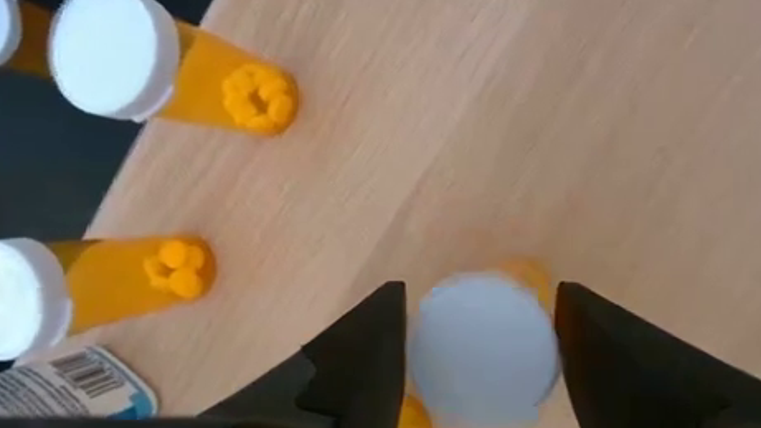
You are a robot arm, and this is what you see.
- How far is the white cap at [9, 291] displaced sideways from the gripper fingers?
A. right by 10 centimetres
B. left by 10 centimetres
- B
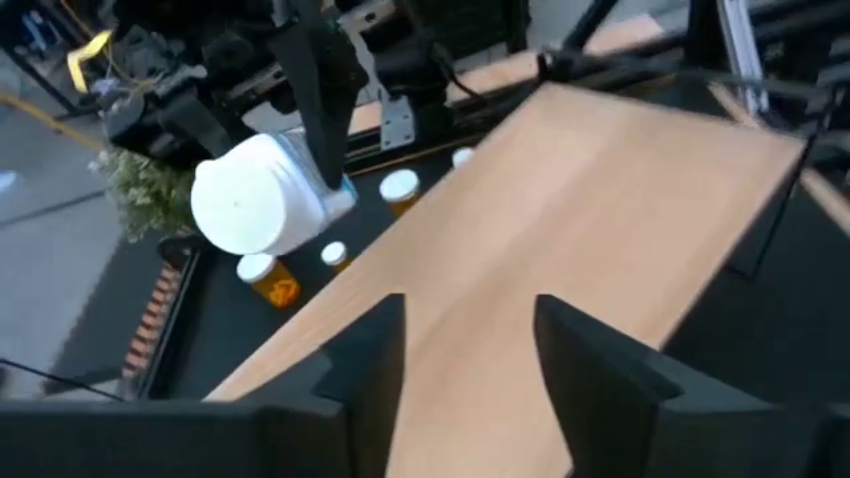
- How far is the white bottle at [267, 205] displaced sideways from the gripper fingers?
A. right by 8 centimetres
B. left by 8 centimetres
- B
